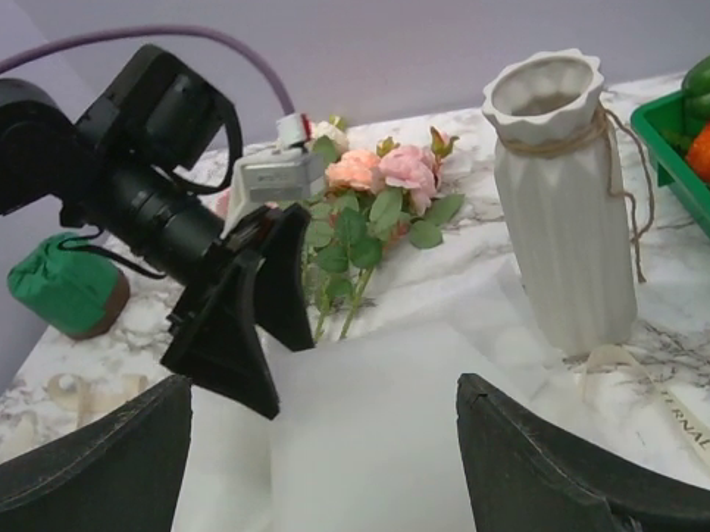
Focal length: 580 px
Starting from the centre of the picture, which direction leads away from the vase, right or left?
left
Does reaching the vase with the camera take a longer move than reaching the leaf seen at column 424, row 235?
no
If someone who confuses left with right were asked to point at the object on the left here, which would they point at, the vase or the leaf?
the vase
